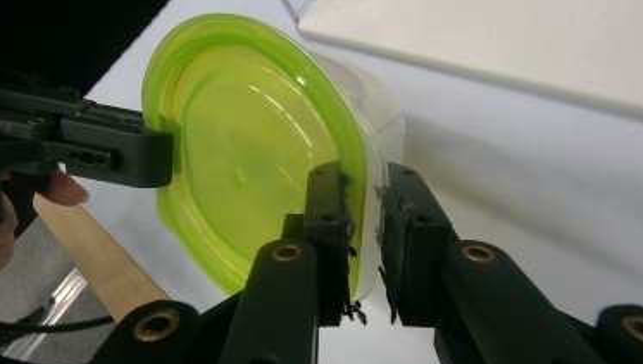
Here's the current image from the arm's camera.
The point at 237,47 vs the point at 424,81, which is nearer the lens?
the point at 237,47
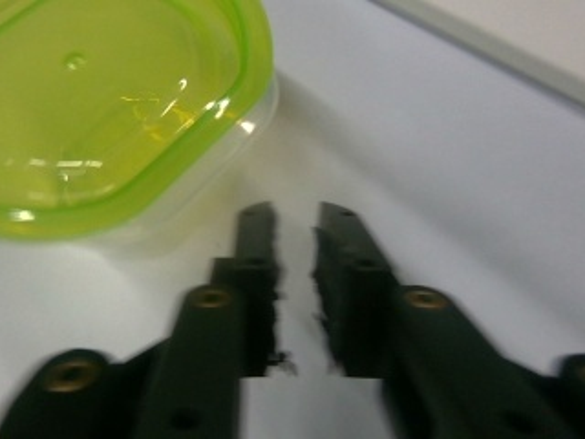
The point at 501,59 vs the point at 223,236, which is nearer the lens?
the point at 223,236
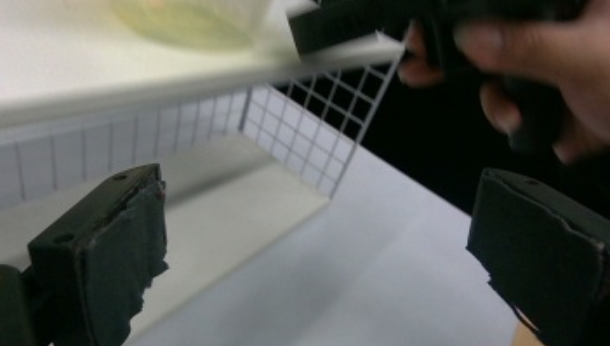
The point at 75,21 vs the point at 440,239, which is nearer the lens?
the point at 75,21
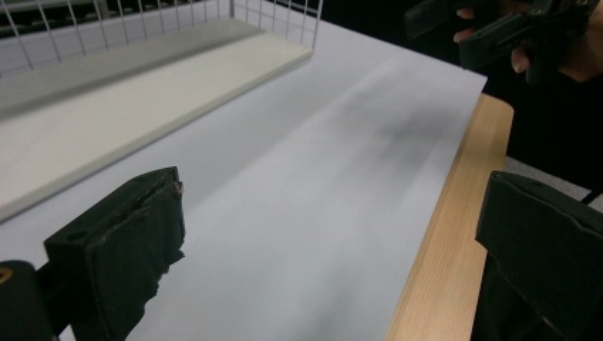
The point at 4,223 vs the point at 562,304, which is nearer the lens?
the point at 562,304
